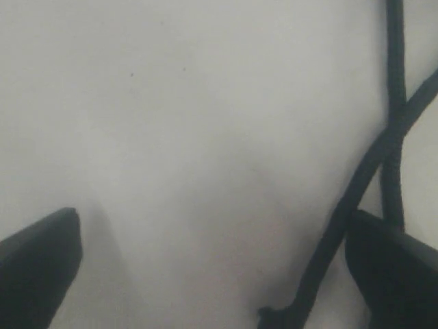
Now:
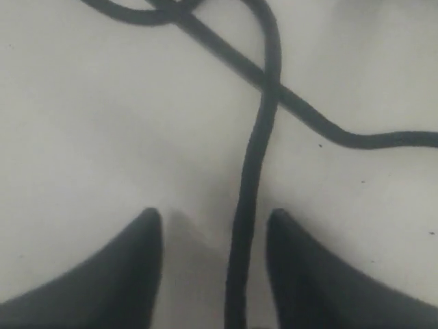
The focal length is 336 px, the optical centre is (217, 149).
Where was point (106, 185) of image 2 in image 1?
[341, 84]
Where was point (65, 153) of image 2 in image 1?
[307, 39]
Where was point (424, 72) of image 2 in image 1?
out of view
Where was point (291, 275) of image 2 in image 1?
on the gripper
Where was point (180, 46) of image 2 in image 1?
out of view
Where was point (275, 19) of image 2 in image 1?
out of view
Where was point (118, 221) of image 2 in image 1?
[344, 122]
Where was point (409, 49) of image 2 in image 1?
out of view
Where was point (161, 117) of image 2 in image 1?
[417, 38]
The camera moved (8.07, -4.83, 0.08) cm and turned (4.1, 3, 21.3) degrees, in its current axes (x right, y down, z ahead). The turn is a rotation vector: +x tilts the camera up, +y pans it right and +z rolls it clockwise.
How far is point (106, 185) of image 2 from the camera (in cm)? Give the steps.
In image 1: (341, 84)
Lens distortion: small
Corrected for the turn = (341, 84) rotated by (-4.1, -3, -21.3) degrees = (294, 73)
Shift in x = 294 - 106 = 188 px
Pixels from centre = 294 - 217 = 77 px
Depth = (focal length × move right - pixels from centre × move ahead) / shift = (336 × 8.07 - 77 × 0.08) / 188 = (2711.52 - 6.16) / 188 = 2705.36 / 188 = 14.4 cm
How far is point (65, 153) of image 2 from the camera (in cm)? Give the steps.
In image 1: (307, 39)
Lens distortion: small
Corrected for the turn = (307, 39) rotated by (-4.1, -3, -21.3) degrees = (247, 44)
Shift in x = 247 - 65 = 182 px
Pixels from centre = 247 - 217 = 30 px
Depth = (focal length × move right - pixels from centre × move ahead) / shift = (336 × 8.07 - 30 × 0.08) / 182 = (2711.52 - 2.4) / 182 = 2709.12 / 182 = 14.9 cm
